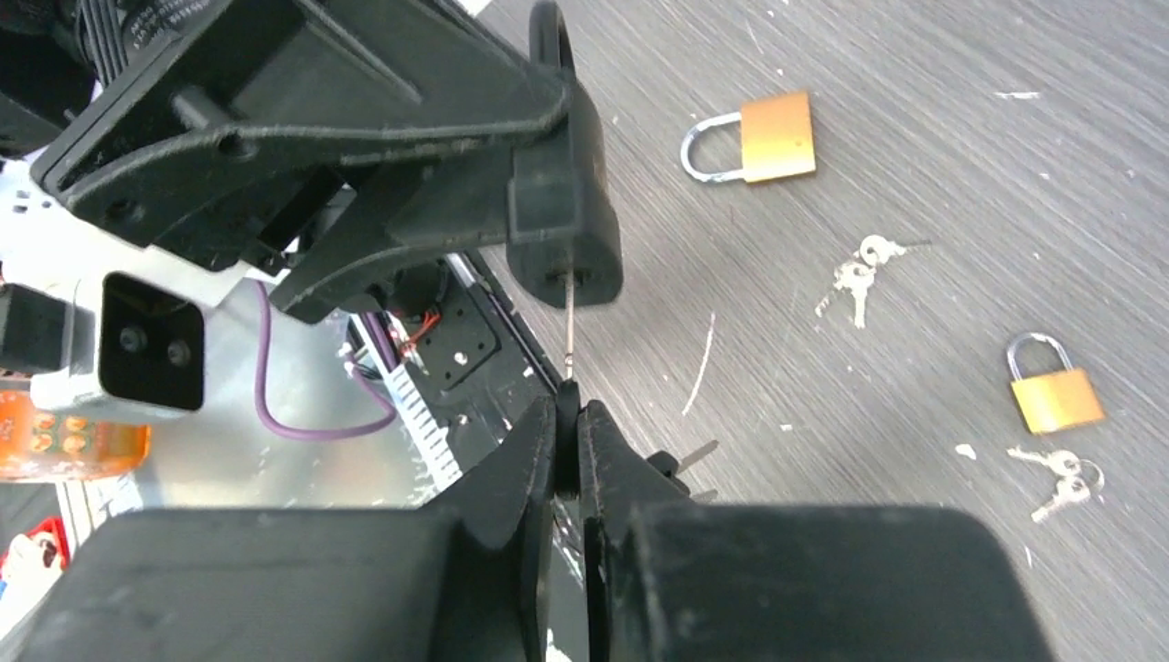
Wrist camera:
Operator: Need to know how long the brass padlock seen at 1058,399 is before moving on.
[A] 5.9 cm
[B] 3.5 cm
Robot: A
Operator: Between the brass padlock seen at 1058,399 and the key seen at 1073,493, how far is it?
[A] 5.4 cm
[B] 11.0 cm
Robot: A
